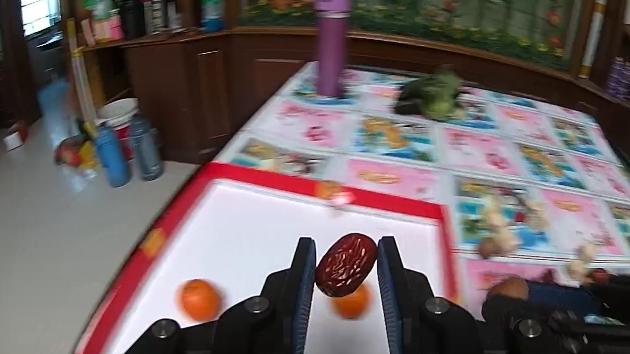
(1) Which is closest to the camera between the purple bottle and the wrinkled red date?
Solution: the wrinkled red date
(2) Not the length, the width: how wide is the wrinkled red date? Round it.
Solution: 2 centimetres
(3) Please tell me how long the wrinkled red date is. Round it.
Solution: 3 centimetres
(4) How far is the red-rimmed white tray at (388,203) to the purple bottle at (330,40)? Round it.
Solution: 36 centimetres
